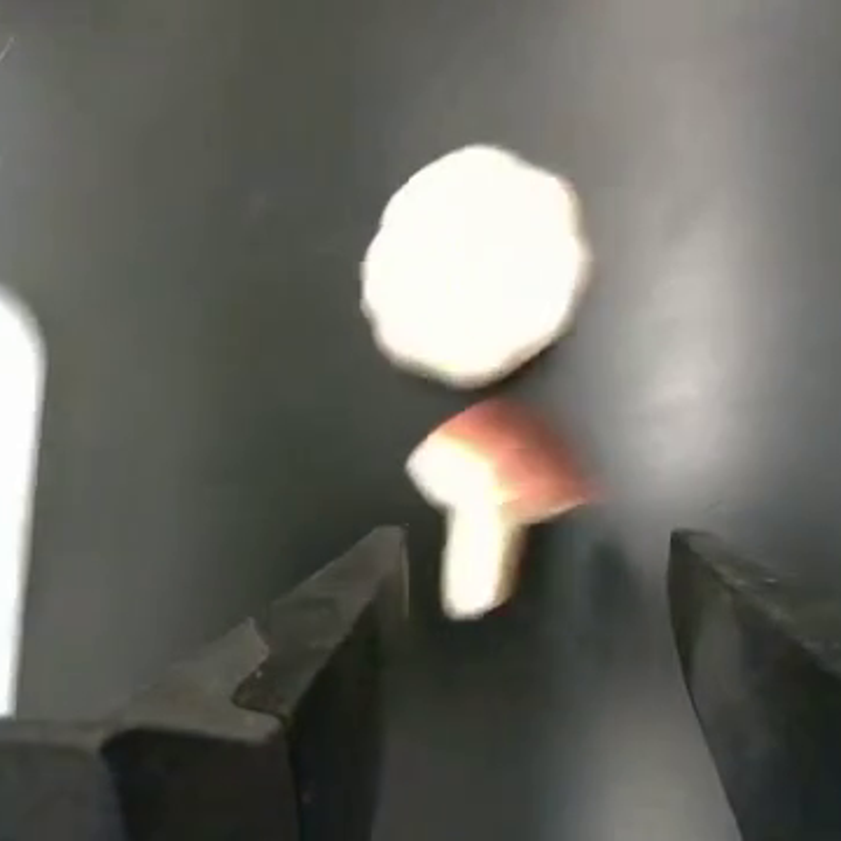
Depth-wise, along the approach, the mushroom near column 489, row 503 lies in front of the fingers by 0.02 metres.
